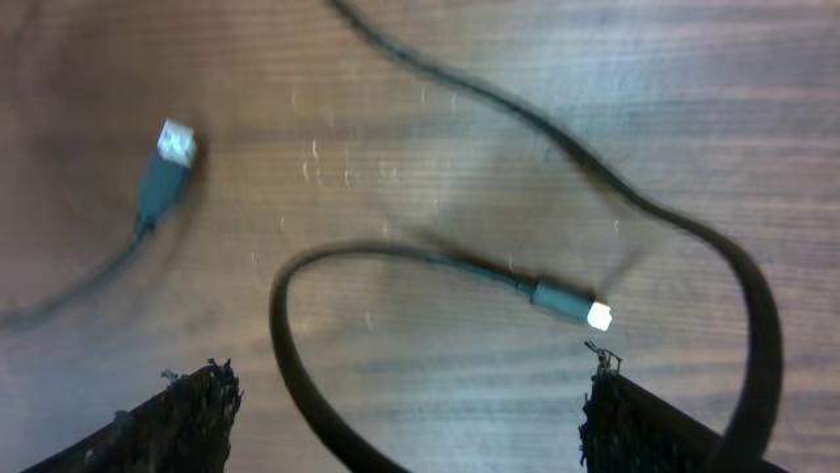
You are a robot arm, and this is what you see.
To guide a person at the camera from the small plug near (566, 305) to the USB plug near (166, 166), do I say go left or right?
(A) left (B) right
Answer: (A)
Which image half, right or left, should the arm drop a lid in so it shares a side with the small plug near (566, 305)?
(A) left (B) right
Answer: (B)
